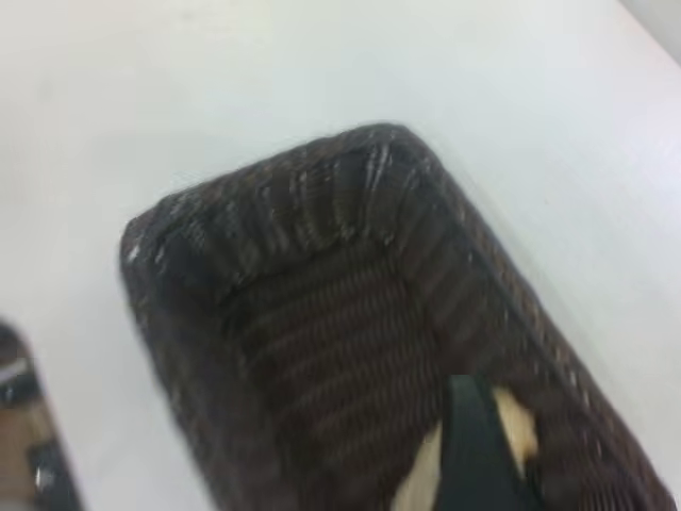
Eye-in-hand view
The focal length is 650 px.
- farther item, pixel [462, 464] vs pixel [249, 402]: pixel [249, 402]
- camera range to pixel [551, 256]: 474 mm
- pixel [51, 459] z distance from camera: 401 mm
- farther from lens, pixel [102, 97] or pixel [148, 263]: pixel [102, 97]
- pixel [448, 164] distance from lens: 504 mm
